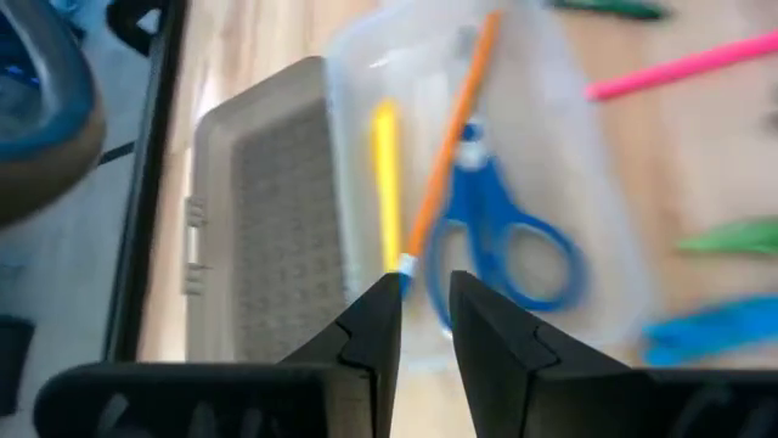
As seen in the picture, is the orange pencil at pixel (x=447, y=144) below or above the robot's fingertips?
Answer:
above
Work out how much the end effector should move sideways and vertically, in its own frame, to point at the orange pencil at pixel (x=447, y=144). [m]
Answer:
0.022 right, then 0.021 up
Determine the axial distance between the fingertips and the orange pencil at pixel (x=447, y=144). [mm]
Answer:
131
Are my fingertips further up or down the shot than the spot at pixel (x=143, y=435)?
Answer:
up
